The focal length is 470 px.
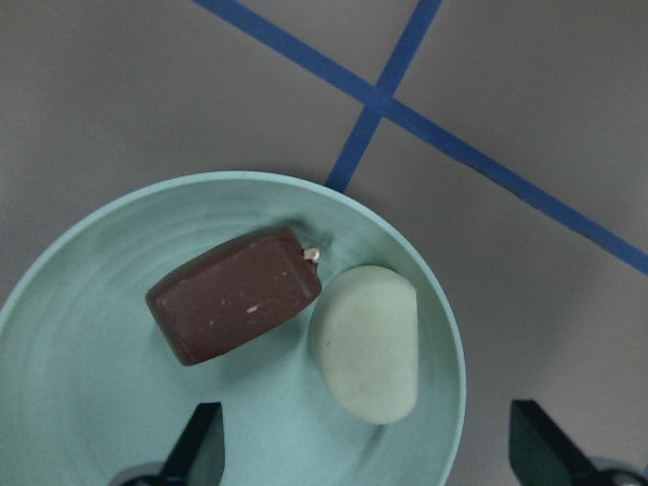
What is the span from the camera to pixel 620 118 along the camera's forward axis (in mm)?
245

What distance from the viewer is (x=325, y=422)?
0.226 metres

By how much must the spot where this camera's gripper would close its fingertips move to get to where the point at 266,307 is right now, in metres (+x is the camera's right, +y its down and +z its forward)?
(-0.035, -0.034, 0.013)

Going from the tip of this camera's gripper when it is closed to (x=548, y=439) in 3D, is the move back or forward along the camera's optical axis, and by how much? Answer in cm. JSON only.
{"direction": "back", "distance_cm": 4.0}

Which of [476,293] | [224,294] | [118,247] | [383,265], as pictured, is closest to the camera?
[224,294]

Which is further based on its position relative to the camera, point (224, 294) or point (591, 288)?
point (591, 288)

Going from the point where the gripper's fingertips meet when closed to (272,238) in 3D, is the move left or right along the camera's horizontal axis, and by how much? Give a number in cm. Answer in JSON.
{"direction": "left", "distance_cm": 3.3}

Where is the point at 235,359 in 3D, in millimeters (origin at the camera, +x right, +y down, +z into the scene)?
(-43, 54, 215)

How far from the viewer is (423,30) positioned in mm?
221

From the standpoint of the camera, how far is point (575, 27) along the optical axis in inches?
9.28

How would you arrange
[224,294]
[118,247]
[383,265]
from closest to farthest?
[224,294] < [118,247] < [383,265]

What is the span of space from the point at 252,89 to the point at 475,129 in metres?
0.109

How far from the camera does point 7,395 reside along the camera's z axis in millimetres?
183

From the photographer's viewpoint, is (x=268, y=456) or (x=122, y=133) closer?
(x=122, y=133)

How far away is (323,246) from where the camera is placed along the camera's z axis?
21.5 cm

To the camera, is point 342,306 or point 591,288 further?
point 591,288

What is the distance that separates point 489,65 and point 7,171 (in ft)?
0.728

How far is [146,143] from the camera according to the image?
202 millimetres

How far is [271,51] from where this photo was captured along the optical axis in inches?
8.21

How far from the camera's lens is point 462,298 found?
23.6 centimetres

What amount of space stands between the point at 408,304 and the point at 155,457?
13.4 cm

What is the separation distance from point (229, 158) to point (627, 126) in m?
0.207

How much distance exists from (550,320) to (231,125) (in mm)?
189

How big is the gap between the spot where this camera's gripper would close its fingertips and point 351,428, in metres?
0.076

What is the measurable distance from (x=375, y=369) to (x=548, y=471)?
0.079 metres

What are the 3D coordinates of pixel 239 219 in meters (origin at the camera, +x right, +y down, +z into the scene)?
(-0.039, -0.010, 0.205)

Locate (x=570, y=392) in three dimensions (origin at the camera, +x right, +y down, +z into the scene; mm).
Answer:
(131, 81, 253)
